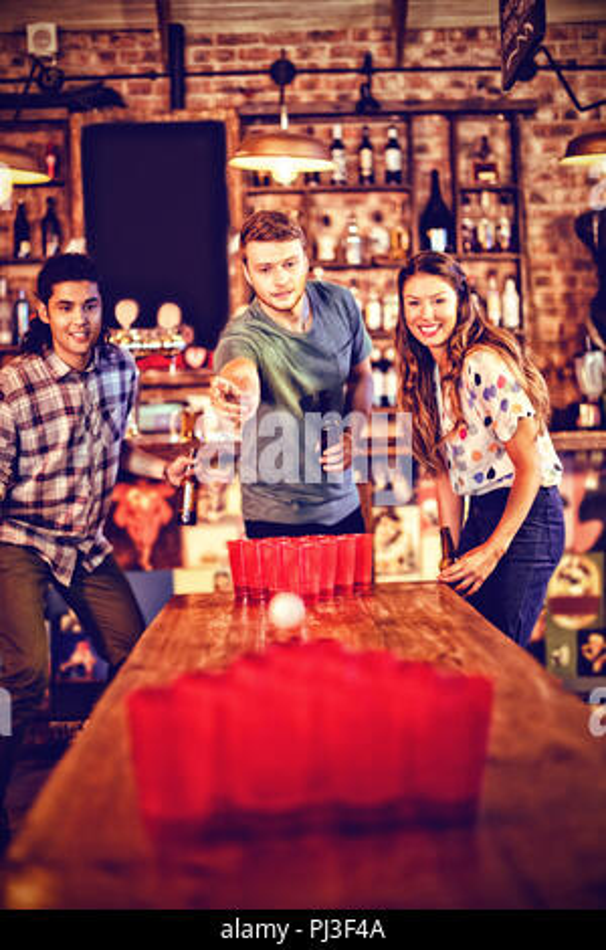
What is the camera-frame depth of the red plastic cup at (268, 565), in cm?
214.6
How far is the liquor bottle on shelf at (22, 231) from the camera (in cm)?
552.7
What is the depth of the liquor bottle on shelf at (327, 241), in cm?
538.9
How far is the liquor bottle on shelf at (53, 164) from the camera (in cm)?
548.8
